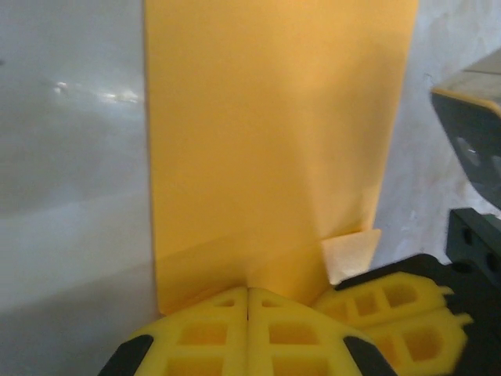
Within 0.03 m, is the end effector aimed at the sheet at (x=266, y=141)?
Nope.
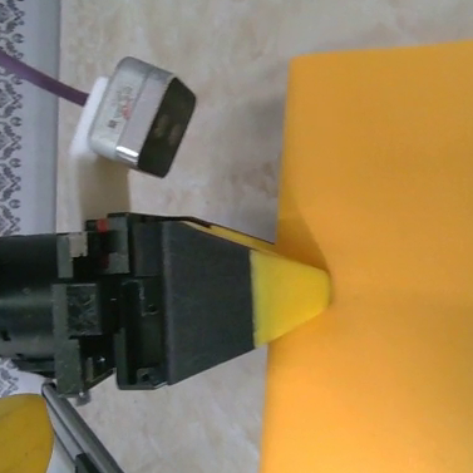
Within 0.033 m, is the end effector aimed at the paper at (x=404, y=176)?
Nope.
